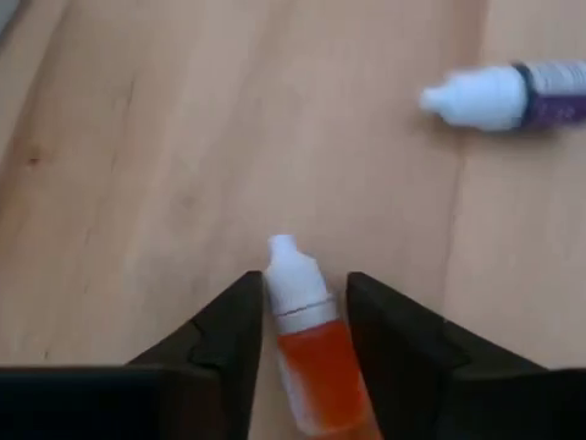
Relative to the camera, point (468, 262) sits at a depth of 121 mm.
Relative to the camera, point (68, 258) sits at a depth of 113 mm.
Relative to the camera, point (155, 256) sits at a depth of 115 mm.
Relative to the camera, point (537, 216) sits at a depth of 125 mm.
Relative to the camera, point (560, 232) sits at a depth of 125 mm.
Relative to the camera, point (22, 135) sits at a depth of 119 mm.
